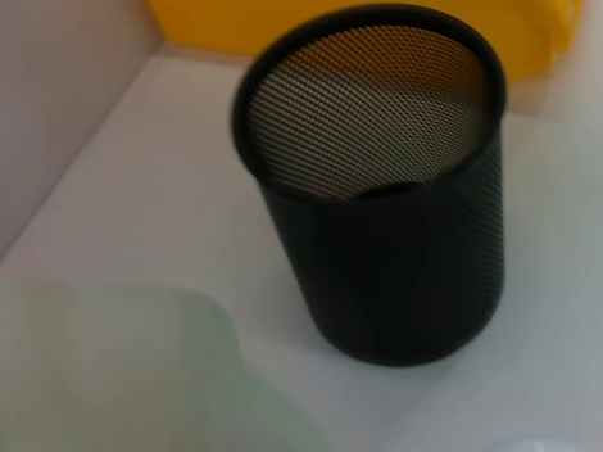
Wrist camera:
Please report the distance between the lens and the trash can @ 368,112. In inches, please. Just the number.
11.4
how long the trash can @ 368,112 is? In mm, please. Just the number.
125
